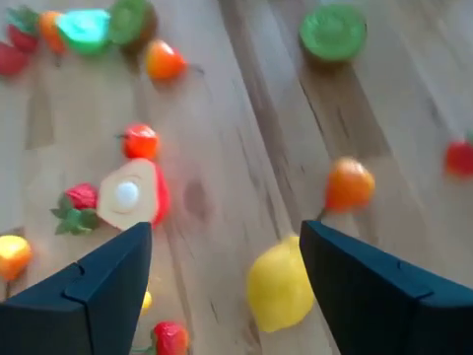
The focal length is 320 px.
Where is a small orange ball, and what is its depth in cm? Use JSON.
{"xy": [351, 178], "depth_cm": 21.6}
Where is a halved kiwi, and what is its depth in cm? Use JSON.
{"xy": [137, 23], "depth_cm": 27.4}
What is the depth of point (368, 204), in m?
0.231
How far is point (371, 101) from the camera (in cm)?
25.1
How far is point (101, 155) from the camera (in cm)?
28.4
